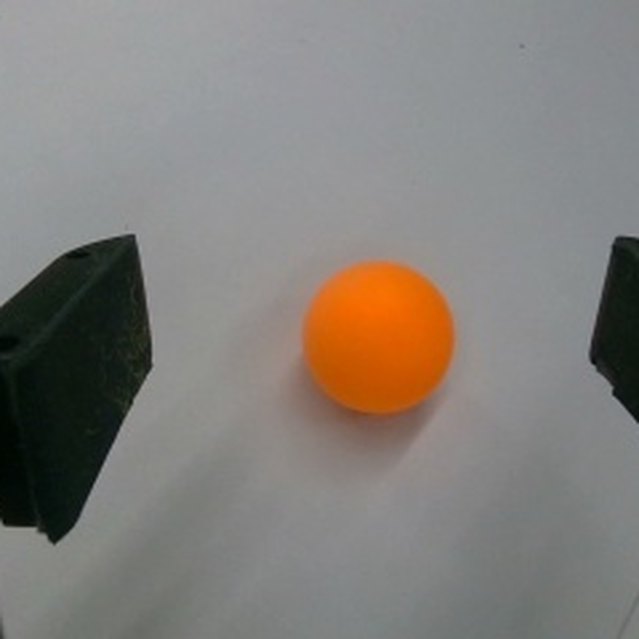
The breadth of the orange ball is about 4 centimeters.
